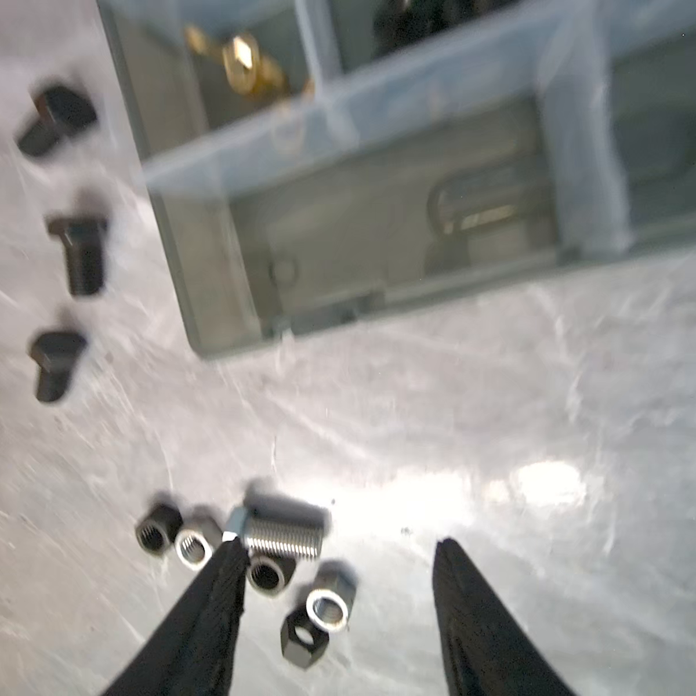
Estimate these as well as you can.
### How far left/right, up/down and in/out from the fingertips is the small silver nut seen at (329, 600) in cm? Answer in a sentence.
Move 0.3 cm left, 12.3 cm down and 6.6 cm forward.

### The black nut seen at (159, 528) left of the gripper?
yes

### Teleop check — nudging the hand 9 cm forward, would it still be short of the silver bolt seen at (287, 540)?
no

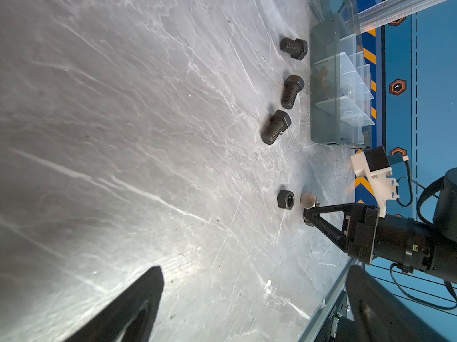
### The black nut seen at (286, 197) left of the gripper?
no

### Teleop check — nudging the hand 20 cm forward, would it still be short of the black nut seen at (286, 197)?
no

